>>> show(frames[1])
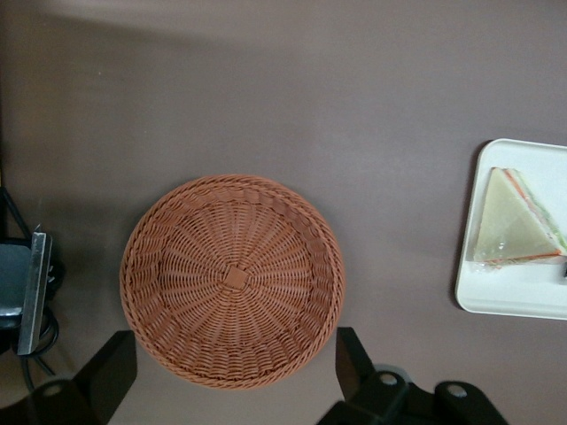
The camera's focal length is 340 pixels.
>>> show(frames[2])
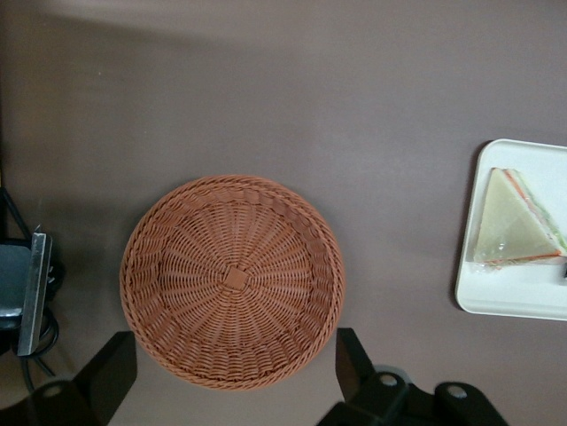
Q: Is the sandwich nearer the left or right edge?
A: Right.
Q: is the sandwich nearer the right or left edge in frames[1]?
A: Right.
